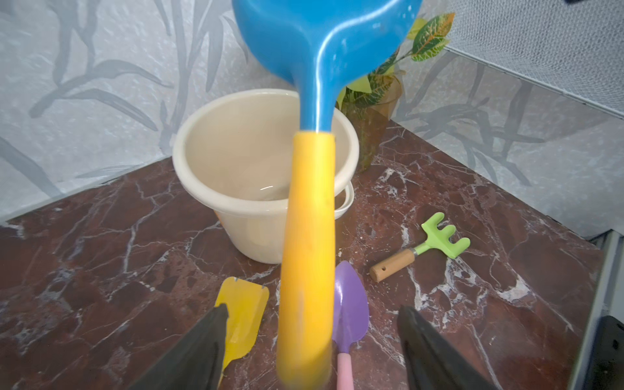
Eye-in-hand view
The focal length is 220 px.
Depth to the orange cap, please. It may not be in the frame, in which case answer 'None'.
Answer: None
Locate the bucket with one point. It may not be in the frame, in which case answer 'None'.
Answer: (249,233)
